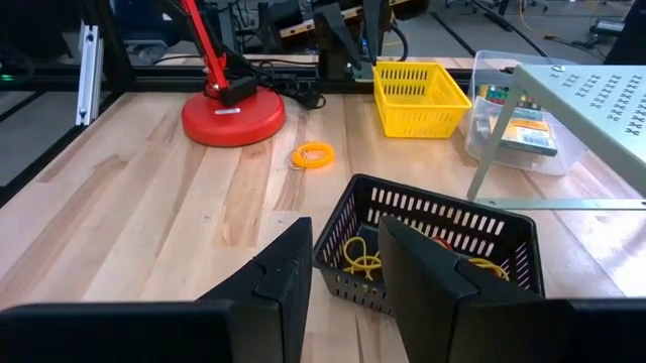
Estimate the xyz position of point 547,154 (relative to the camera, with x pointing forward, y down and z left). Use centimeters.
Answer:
(37.6, -2.7, -26.2)

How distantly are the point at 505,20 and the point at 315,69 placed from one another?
3.788m

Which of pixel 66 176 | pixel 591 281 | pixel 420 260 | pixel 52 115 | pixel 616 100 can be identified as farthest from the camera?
pixel 52 115

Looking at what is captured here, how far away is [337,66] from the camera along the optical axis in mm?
530

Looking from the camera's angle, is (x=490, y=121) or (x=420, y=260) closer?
(x=420, y=260)

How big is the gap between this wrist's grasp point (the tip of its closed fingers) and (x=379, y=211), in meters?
0.210

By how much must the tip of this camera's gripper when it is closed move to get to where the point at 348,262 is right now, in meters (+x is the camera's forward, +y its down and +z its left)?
(0.173, 0.054, -0.013)

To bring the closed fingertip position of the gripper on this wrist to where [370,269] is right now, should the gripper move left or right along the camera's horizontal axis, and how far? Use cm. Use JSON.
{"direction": "right", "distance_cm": 3.1}

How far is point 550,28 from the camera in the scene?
3.445 metres

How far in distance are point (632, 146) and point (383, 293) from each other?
168 millimetres

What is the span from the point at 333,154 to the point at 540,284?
0.259 meters

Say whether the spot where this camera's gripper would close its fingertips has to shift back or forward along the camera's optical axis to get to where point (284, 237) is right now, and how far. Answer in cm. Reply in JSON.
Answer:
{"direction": "back", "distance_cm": 2.1}

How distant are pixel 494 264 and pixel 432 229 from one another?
59 millimetres

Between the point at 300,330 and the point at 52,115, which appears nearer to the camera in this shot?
the point at 300,330

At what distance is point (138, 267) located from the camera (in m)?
0.286

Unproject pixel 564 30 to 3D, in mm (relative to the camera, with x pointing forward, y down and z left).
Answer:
(3389, -1542, -2543)

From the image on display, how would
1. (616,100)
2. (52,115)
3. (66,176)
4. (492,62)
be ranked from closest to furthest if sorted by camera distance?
(616,100) → (66,176) → (52,115) → (492,62)

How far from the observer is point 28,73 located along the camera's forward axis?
0.564m

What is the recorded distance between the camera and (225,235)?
0.316 m

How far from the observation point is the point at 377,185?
0.302 m

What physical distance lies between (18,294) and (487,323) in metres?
0.352

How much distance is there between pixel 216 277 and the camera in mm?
280

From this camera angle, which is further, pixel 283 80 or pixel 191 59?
pixel 191 59

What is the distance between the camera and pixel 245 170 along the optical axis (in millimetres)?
394

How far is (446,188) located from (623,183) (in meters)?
0.216

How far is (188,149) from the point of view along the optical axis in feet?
1.397

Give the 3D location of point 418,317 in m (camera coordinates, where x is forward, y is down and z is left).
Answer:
(0.076, 0.032, -0.023)
